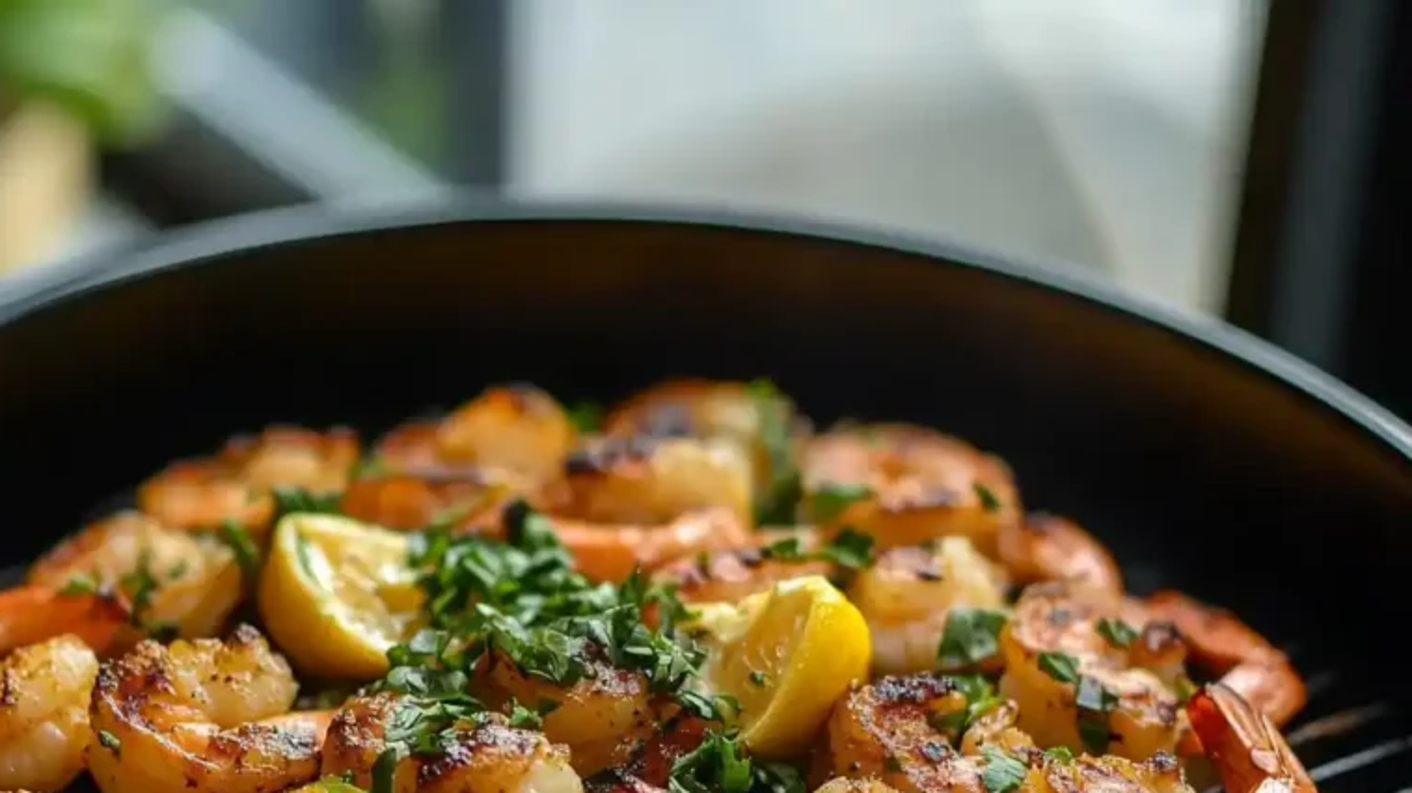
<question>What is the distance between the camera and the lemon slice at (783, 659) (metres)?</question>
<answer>Approx. 0.601 metres.</answer>
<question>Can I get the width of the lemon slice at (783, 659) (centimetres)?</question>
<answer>Approx. 3.4 centimetres.</answer>
